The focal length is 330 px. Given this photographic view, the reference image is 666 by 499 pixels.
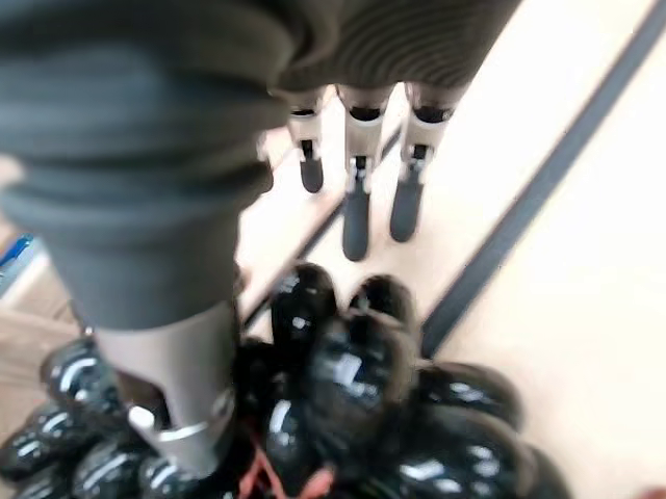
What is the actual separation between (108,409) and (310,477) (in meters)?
0.059

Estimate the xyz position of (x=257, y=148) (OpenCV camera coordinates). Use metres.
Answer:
(-0.011, -0.022, 0.061)

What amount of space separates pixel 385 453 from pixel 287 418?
0.026m

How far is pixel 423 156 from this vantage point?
141mm

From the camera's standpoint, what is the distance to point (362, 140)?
141mm

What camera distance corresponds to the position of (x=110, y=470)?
0.297 ft

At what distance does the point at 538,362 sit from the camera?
0.141m

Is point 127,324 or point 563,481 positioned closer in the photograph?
point 127,324

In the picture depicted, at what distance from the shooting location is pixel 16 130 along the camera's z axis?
0.141 feet

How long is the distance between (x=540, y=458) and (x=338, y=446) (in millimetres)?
54

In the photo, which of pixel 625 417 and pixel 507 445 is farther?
pixel 625 417

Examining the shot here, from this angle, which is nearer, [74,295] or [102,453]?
[74,295]

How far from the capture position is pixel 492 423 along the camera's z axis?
0.277 ft

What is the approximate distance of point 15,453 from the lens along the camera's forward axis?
0.097 metres

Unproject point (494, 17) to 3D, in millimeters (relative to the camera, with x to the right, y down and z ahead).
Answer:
(39, -54, 71)

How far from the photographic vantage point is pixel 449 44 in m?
0.077

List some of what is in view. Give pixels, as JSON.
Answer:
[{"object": "grapes", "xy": [365, 395]}]

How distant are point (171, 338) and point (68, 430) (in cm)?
6.3
